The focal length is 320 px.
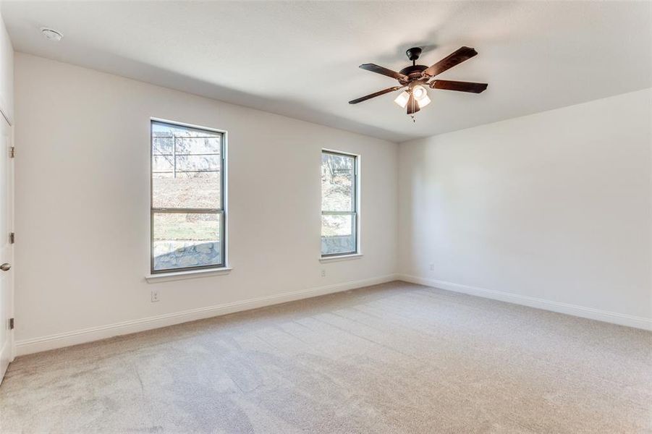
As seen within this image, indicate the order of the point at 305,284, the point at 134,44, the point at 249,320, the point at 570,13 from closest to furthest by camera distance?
the point at 570,13 < the point at 134,44 < the point at 249,320 < the point at 305,284

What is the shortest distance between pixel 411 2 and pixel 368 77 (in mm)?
1115

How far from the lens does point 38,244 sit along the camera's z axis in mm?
2822

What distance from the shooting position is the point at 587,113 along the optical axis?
12.7 feet

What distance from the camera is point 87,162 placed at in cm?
305

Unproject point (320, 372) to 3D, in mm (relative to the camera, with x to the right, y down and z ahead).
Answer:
(-45, 1222, 2475)

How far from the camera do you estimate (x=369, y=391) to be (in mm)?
2211

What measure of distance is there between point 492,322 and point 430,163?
9.54 feet

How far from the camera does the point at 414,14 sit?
2.20 m

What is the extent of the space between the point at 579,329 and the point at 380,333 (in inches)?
87.7

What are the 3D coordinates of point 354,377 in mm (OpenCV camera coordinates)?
(221, 1224, 2410)

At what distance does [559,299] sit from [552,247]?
26.3 inches

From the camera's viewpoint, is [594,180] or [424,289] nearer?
[594,180]

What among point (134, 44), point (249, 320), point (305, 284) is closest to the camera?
point (134, 44)

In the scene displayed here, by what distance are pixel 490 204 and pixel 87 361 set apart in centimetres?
520

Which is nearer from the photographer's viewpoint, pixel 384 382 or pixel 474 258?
pixel 384 382

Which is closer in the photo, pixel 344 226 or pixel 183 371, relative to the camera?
pixel 183 371

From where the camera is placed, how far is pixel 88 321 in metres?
3.04

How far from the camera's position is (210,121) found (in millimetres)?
3832

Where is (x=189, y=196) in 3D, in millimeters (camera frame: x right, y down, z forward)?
(-1626, -245, 3754)

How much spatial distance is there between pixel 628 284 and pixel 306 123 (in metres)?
4.51

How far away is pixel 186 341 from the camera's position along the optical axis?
3.07 metres

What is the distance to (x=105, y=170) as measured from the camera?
10.3 ft
